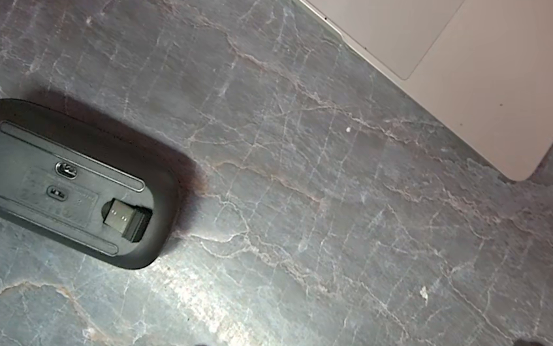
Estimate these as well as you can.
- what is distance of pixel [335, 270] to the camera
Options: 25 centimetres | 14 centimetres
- 25 centimetres
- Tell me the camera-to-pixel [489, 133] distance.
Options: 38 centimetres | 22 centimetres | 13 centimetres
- 22 centimetres
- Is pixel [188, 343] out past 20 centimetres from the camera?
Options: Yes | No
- Yes
